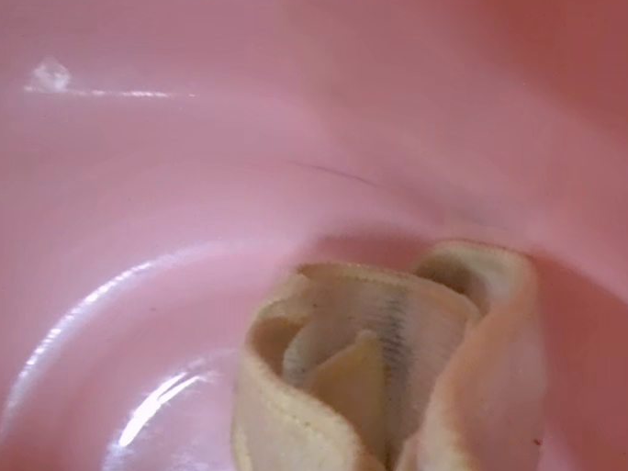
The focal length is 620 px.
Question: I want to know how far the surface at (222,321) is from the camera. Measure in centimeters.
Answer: 12.3

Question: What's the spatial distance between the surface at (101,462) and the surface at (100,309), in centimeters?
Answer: 3.1

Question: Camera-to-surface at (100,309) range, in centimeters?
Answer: 12.5

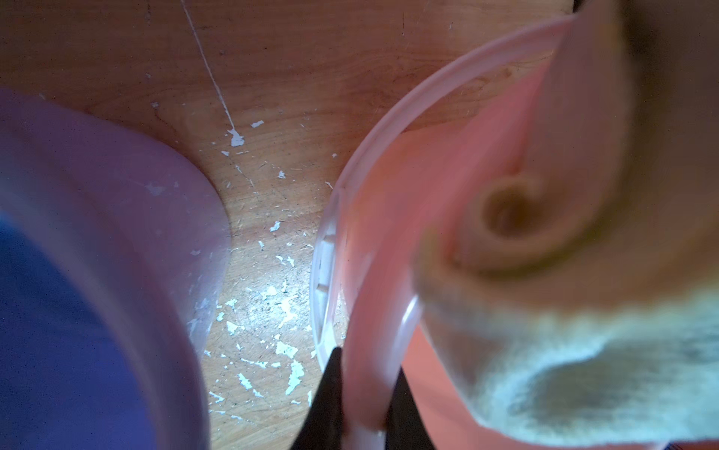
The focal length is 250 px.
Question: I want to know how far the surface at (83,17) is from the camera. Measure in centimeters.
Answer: 16.7

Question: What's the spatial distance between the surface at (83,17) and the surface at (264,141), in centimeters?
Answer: 13.0

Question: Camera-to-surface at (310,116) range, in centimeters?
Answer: 22.2

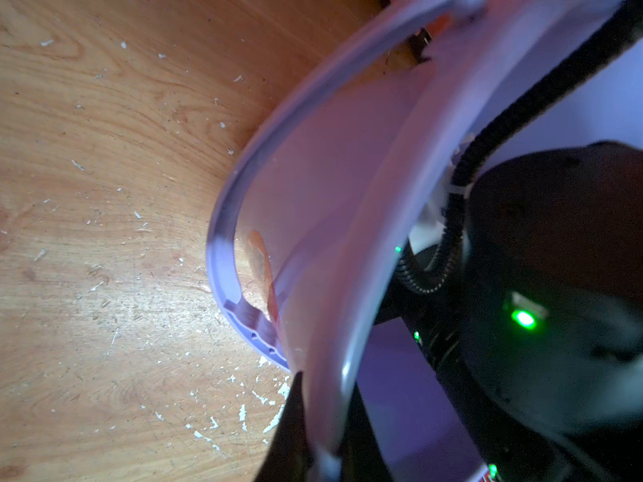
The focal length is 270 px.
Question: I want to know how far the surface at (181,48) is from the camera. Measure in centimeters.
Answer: 16.8

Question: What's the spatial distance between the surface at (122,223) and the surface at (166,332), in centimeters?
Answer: 9.0

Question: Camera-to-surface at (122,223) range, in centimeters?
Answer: 18.1

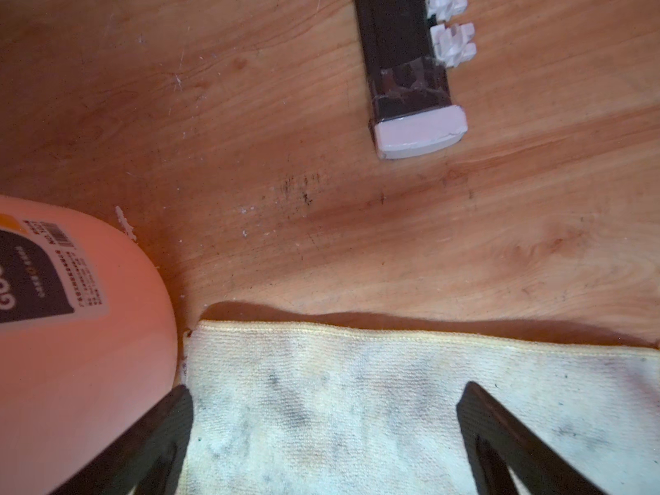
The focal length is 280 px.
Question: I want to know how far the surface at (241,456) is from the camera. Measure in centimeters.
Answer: 18.2

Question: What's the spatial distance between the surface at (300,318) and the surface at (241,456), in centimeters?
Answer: 9.1

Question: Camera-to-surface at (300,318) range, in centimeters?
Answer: 18.6

